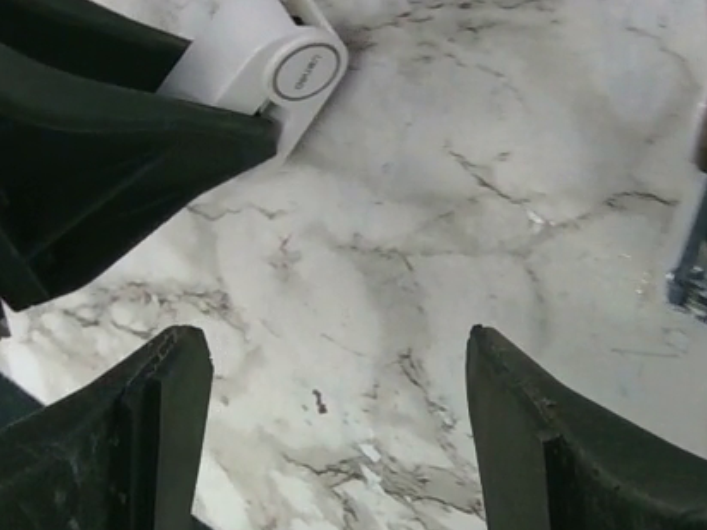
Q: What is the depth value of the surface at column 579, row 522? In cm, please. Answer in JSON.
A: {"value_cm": 7}
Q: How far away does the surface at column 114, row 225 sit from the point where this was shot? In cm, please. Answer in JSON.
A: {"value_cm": 21}
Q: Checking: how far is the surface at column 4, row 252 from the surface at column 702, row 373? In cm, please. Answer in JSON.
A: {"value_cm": 17}
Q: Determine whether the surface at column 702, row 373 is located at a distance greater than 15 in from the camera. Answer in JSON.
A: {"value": false}
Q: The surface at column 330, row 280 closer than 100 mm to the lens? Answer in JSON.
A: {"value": false}
